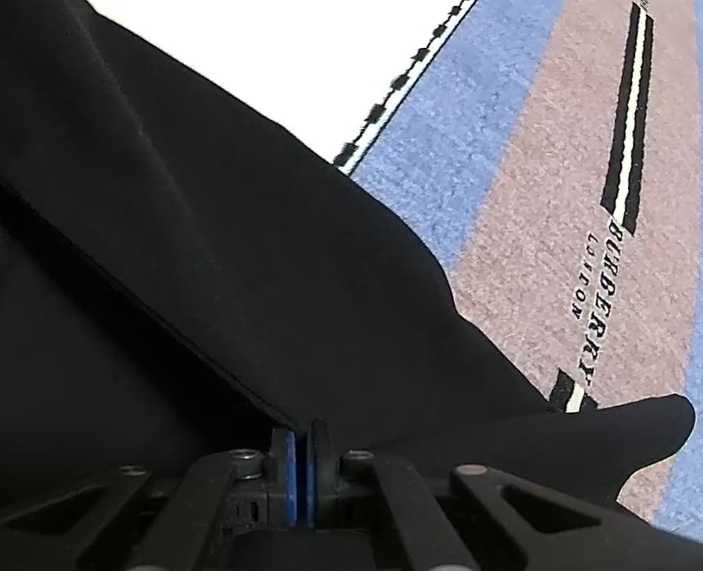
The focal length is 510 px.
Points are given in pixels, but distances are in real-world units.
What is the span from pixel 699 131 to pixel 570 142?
0.268 m

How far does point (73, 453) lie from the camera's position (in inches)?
6.08

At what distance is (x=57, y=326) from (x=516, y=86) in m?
0.342

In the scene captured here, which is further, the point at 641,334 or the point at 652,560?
the point at 641,334

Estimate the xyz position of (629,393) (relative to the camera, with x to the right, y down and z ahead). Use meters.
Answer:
(0.179, 0.066, 0.292)

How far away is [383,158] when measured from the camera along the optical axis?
0.280 m

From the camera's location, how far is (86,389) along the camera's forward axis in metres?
0.163

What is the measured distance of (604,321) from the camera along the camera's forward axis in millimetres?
304

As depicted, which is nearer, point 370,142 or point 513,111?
point 370,142

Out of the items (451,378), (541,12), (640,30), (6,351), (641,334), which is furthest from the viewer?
(640,30)

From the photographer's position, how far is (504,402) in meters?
0.221

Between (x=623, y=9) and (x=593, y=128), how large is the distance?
0.295 metres

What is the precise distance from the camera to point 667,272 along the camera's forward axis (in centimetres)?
35.2

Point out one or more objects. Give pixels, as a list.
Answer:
- pants (55, 198)

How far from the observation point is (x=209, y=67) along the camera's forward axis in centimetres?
26.3

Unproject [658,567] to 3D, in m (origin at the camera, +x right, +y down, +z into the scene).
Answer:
(0.042, 0.037, 0.053)

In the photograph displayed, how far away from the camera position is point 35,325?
162mm

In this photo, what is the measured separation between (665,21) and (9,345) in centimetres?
80.9
